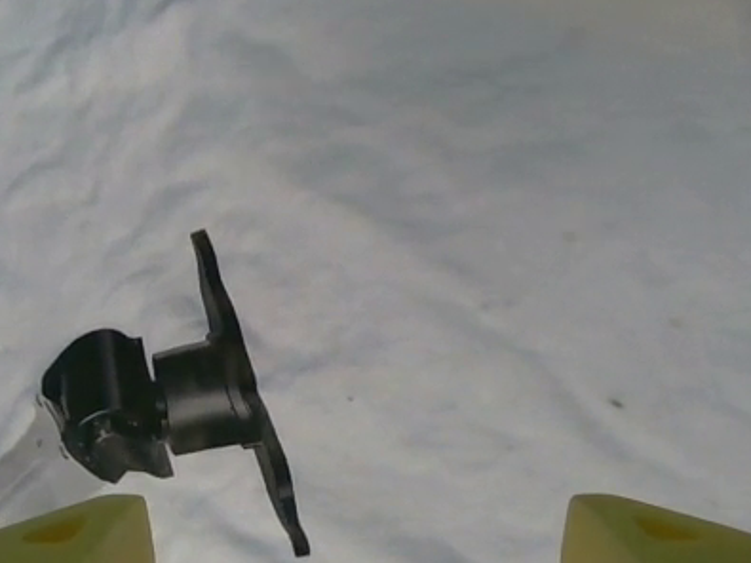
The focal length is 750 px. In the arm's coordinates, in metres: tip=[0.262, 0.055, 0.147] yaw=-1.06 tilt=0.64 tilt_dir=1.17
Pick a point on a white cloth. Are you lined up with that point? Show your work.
White cloth: at (546, 185)
Spot straight below the gripper: (551, 382)
Error right in the image: about 0.000 m
Error up in the image: about 0.059 m
Image right, in the arm's axes = (cos(yaw), sin(yaw)) = (cos(-1.06), sin(-1.06)) = (0.489, -0.872)
Image up, in the arm's axes = (-sin(yaw), cos(yaw)) = (0.872, 0.489)
Move = error right * image right + error up * image up = 0.000 * (0.489, -0.872) + 0.059 * (0.872, 0.489) = (0.051, 0.029) m
New position = tip + move = (0.262, 0.055) + (0.051, 0.029) = (0.313, 0.084) m
Distance to move = sqrt(0.051^2 + 0.029^2) = 0.059 m
Lined up (within 0.02 m)? 0.059 >= 0.02, so no
